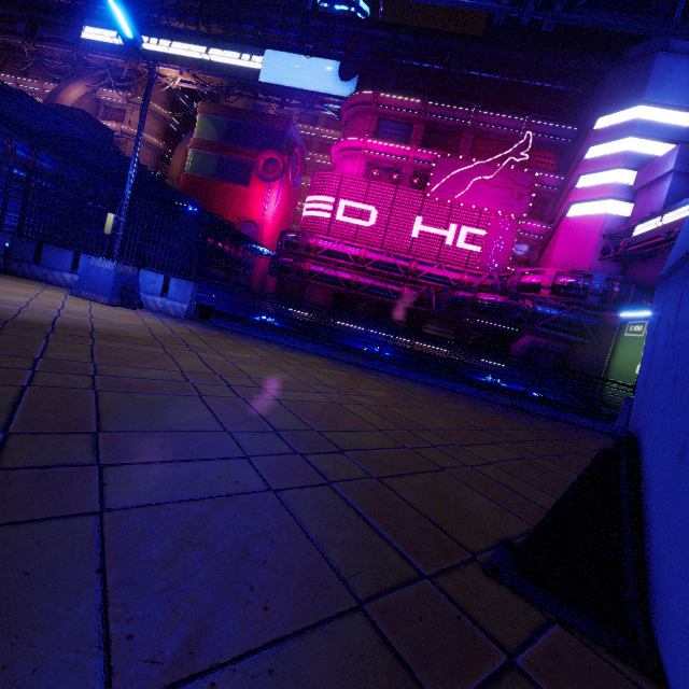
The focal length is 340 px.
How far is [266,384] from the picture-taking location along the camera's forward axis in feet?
15.2

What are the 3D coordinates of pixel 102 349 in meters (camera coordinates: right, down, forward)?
(-3.01, 0.06, 4.30)

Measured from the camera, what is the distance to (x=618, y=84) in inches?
1139

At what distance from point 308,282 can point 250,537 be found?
35.7 meters

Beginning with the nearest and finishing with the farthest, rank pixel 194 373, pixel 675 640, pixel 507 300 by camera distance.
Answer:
pixel 675 640
pixel 194 373
pixel 507 300

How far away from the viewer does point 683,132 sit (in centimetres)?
2703

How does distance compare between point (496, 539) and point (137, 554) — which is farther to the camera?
point (496, 539)

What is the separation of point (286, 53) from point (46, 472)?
55150 millimetres

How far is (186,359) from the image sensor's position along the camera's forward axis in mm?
4914

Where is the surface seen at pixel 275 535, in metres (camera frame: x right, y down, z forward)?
(-0.35, 0.97, 1.74)

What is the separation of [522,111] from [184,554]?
51.5 metres

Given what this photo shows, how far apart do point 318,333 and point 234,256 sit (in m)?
22.5

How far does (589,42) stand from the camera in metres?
53.7

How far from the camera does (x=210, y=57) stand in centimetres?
4391

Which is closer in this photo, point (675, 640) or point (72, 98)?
point (675, 640)

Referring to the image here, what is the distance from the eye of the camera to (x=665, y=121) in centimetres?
2759

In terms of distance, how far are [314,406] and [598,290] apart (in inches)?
1041

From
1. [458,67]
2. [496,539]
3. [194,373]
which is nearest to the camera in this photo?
[496,539]

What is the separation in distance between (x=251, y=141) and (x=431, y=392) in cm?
4968

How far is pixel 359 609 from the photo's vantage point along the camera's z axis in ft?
4.68

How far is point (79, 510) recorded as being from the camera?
1570 mm

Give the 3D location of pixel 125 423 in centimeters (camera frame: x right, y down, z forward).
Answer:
(-160, 58, 252)

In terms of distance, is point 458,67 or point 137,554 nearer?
point 137,554
